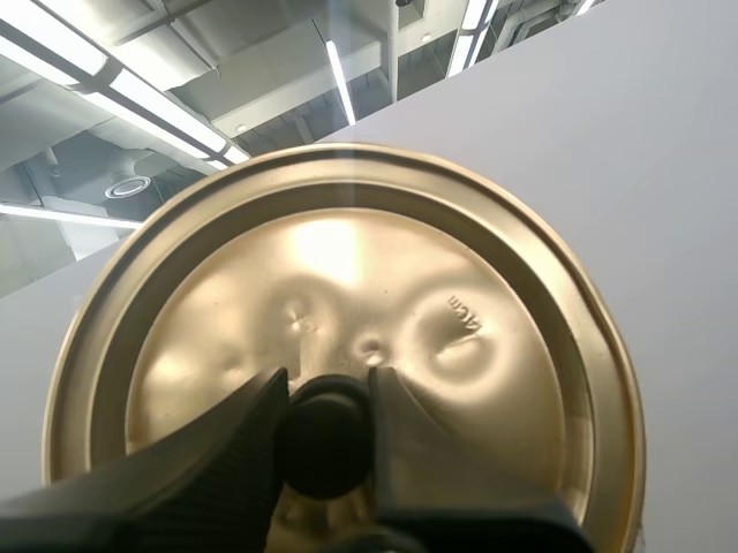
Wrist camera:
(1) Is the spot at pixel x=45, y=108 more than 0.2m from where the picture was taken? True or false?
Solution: true
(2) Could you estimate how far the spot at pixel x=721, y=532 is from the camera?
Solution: 17.5cm
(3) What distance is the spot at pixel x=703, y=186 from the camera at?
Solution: 20.7cm
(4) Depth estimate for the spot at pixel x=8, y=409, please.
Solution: 20.8cm
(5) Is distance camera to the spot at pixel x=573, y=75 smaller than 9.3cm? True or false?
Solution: false
